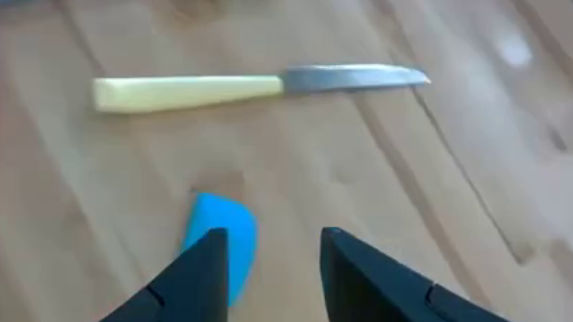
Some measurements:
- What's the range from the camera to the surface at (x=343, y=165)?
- The distance between the lens and the surface at (x=343, y=165) is 29.2 centimetres.
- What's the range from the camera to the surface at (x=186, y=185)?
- The distance between the lens and the surface at (x=186, y=185) is 26.0 centimetres.
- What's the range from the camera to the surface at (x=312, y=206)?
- The distance between the lens and the surface at (x=312, y=206) is 28.0 centimetres.
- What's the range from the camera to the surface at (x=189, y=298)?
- The distance between the lens and the surface at (x=189, y=298) is 6.9 centimetres.
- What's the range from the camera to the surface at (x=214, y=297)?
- The distance between the lens and the surface at (x=214, y=297) is 7.4 centimetres.
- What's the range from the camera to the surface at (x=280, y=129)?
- The distance between the lens and the surface at (x=280, y=129) is 28.5 centimetres.
